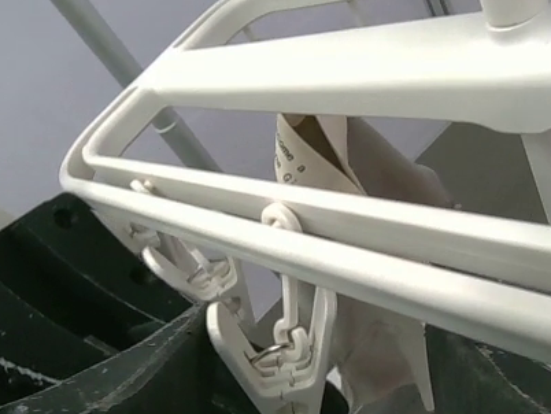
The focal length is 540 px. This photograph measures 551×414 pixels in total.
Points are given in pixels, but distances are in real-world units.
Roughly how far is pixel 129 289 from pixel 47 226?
3.4cm

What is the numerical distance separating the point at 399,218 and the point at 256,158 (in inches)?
30.08

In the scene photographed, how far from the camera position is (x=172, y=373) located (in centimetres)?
10.8

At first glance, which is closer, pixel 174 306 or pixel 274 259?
pixel 274 259

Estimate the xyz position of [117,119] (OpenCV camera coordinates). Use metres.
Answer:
(-0.063, -0.034, 0.226)

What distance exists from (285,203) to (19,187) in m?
0.665

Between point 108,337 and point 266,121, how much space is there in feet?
2.312

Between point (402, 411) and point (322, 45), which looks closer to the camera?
point (322, 45)

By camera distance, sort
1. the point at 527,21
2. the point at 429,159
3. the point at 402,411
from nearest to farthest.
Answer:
1. the point at 527,21
2. the point at 402,411
3. the point at 429,159

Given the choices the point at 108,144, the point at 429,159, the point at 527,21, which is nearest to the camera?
the point at 527,21

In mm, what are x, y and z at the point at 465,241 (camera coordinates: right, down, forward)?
(37, 7, 102)

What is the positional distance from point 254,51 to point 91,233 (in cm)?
8.4

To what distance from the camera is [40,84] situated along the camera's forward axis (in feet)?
2.277

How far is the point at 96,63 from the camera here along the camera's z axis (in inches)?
28.13

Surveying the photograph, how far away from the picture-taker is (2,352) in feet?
0.517

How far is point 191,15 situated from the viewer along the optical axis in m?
0.758

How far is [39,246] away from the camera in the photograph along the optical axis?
0.597 ft

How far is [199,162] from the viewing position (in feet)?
1.519

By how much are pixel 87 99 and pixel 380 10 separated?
0.486 m

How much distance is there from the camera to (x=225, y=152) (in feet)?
2.769

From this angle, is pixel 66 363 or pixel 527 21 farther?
pixel 66 363

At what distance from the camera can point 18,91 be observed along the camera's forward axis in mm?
685

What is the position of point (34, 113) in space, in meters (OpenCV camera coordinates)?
(-0.294, -0.114, 0.701)
